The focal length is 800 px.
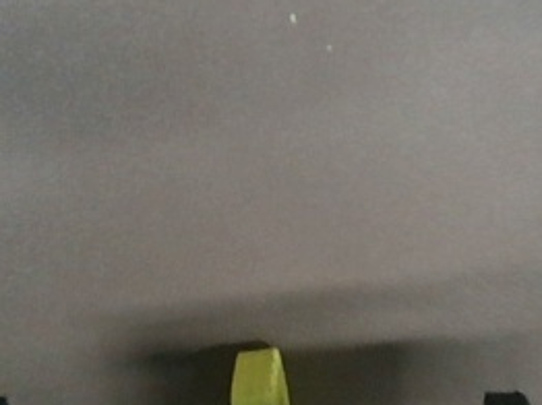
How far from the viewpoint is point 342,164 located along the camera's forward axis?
0.527 ft

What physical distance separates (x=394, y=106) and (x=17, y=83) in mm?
74

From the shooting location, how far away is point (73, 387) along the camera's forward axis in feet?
0.591

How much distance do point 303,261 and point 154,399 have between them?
0.046 m

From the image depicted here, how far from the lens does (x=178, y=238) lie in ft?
0.549

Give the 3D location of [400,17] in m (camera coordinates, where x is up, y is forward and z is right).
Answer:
(0.036, 0.150, 0.025)

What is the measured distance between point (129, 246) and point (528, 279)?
83 mm

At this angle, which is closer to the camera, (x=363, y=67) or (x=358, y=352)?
(x=363, y=67)

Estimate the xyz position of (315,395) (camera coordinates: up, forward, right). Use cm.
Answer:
(-4.1, 17.9, 1.0)

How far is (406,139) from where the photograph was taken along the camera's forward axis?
0.519 feet

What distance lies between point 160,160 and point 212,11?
32mm

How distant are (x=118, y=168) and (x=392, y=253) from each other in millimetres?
58

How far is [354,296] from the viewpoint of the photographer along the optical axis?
0.170 meters

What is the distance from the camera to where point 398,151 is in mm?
159

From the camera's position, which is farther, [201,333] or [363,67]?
[201,333]

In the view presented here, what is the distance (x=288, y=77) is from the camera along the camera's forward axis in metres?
0.155

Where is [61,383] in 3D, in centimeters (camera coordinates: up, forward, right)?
(-3.9, 18.0, -4.5)

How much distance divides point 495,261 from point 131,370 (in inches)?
3.18

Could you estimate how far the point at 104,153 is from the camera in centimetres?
16.2

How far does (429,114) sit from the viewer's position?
0.156m
